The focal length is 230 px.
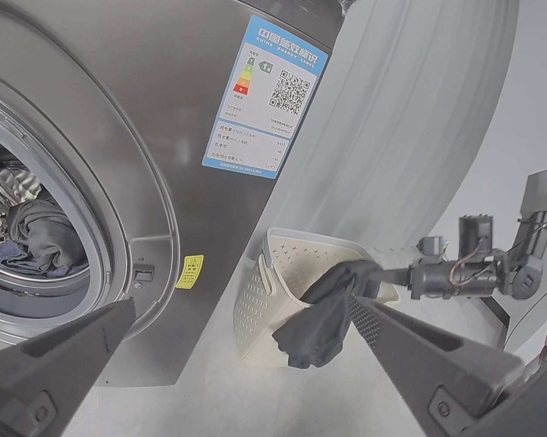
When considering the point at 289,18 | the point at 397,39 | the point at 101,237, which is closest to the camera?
the point at 289,18

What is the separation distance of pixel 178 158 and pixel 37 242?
330mm

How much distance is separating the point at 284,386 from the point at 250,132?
2.409 ft

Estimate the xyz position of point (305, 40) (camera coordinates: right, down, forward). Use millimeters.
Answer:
(27, -122, 131)

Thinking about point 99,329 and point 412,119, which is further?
point 412,119

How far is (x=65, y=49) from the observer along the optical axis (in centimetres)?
7.6

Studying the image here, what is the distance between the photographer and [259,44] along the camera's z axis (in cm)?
12.1

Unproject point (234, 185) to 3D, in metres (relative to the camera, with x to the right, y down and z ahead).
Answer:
(-0.032, -0.027, 0.184)

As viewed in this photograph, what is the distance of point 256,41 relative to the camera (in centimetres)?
11.9

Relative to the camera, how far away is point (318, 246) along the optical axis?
2.436ft

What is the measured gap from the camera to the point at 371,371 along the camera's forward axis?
0.769 m

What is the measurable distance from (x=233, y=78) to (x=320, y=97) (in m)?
0.658

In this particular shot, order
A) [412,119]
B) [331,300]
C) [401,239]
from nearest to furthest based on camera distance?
[331,300]
[412,119]
[401,239]

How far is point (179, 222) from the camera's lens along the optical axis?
0.187 m

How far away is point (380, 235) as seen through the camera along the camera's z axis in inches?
54.73

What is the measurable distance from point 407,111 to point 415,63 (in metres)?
0.208

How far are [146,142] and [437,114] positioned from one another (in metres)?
1.305

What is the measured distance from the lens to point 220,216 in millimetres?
198

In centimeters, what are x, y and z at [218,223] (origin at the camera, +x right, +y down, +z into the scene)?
(-4.9, 0.5, 20.2)

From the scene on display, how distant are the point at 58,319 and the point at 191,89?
1.097 ft

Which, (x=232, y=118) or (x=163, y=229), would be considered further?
(x=163, y=229)

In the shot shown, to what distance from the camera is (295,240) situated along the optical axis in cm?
68.7

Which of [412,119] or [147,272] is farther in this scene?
[412,119]
